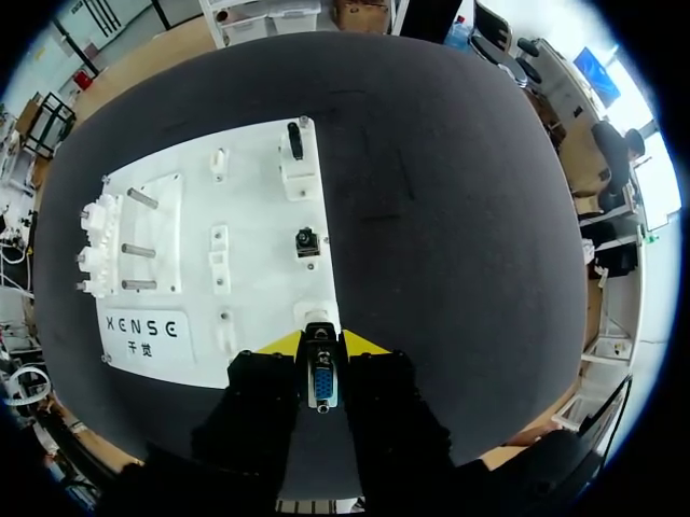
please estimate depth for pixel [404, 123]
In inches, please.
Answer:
It's 8.5 inches away.
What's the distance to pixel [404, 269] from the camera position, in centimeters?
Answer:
Approximately 19.5 centimeters.
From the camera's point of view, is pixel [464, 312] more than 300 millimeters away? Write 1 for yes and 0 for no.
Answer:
0
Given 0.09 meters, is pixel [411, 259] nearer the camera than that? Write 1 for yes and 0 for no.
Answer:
0
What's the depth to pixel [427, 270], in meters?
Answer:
That's 0.196 meters.
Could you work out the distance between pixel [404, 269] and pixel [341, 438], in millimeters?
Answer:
Close to 180 millimeters.
